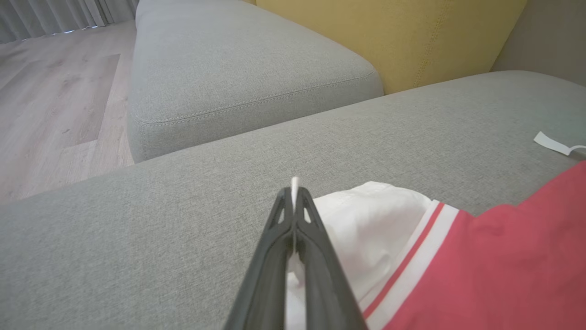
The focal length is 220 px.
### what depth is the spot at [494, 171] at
0.204 m

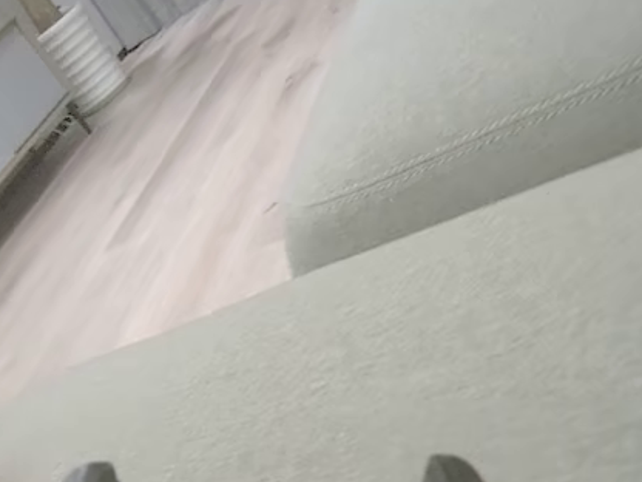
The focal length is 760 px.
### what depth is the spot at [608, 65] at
0.493 m

